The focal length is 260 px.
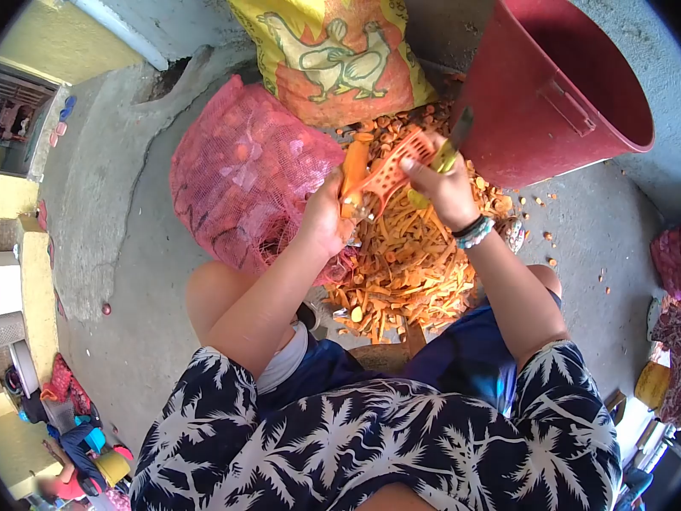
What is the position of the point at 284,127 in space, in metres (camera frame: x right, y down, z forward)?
(-0.145, -0.336, 0.616)

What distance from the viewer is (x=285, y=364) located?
1.125 feet

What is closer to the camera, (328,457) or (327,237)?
(328,457)

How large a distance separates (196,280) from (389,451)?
0.320 m

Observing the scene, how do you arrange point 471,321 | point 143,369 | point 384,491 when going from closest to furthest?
point 384,491 → point 471,321 → point 143,369

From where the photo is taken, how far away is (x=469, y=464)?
0.432ft

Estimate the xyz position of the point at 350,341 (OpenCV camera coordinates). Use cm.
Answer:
(3.2, 26.8, 78.4)

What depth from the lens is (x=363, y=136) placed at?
30.27 inches

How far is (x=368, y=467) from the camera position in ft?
0.495

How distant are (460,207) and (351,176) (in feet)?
0.439

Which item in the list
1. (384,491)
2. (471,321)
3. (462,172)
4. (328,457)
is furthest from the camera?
(471,321)

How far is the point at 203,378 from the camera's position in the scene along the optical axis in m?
0.209

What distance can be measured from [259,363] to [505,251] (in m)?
0.323

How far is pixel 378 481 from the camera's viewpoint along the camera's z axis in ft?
0.445

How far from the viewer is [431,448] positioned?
0.167 metres

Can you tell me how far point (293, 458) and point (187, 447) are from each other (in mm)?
74

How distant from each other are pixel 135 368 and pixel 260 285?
4.319 feet

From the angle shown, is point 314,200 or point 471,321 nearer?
point 314,200

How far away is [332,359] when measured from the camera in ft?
1.345

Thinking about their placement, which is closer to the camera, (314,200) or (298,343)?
(314,200)

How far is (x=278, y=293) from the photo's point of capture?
28.8 centimetres

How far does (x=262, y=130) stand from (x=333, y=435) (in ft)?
2.187

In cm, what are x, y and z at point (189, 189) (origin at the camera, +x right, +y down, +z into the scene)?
(-40.9, -18.0, 61.1)
